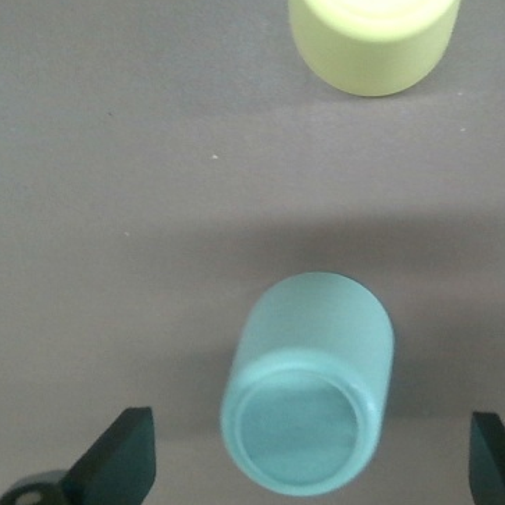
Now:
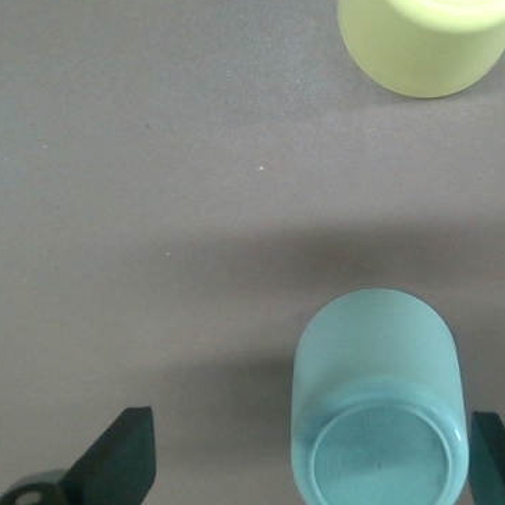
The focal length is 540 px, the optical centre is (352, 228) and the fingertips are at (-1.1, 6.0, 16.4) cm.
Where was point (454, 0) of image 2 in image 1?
[373, 14]
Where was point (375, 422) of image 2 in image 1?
[296, 390]
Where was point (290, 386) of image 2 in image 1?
[232, 359]
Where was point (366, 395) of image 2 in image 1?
[288, 366]
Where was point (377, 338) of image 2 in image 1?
[309, 317]
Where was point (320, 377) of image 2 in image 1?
[254, 351]
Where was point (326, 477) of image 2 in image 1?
[251, 439]
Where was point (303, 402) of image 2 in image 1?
[236, 373]
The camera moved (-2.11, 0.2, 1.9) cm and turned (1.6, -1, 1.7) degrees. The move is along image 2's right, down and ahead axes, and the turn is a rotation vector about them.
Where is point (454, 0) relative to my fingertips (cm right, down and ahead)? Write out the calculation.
In image 1: (373, 14)
Lens distortion: small
With the camera's turn undone = (373, 14) rotated by (-1.6, 1, -1.7) degrees = (376, 30)
Parallax in x = 376 - 454 = -78 px
Pixels from centre = 376 - 352 = 24 px
Depth = (focal length * move right - pixels from centre * move ahead) / parallax = (540 * (-2.11) - 24 * 1.9) / (-78) = (-1139.4 - 45.6) / (-78) = -1185 / (-78) = 15.2 cm
Right of the camera = (x - centre x) * depth / focal length = (454 - 352) * 15.2 / 540 = 2.9 cm
Down from the camera = (y - centre y) * depth / focal length = (0 - 228) * 15.2 / 540 = -6.4 cm
Offset = (right, down, depth) - fingertips = (2.9, -6.4, 15.2) - (-1.1, 6.0, 16.4) = (4.0, -12.4, -1.2) cm
Between the fingers? no
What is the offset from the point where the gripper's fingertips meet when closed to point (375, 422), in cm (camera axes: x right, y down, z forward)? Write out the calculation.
In image 1: (296, 390)
Lens distortion: small
With the camera's turn undone = (296, 390) rotated by (-1.6, 1, -1.7) degrees = (310, 408)
Parallax in x = 310 - 375 = -65 px
Pixels from centre = 310 - 352 = -42 px
Depth = (focal length * move right - pixels from centre * move ahead) / parallax = (540 * (-2.11) - (-42) * 1.9) / (-65) = (-1139.4 - (-79.8)) / (-65) = -1059.6 / (-65) = 16.3 cm
Right of the camera = (x - centre x) * depth / focal length = (375 - 352) * 16.3 / 540 = 0.7 cm
Down from the camera = (y - centre y) * depth / focal length = (422 - 228) * 16.3 / 540 = 5.9 cm
Offset = (right, down, depth) - fingertips = (0.7, 5.9, 16.3) - (-1.1, 6.0, 16.4) = (1.8, -0.1, -0.1) cm
Between the fingers? yes
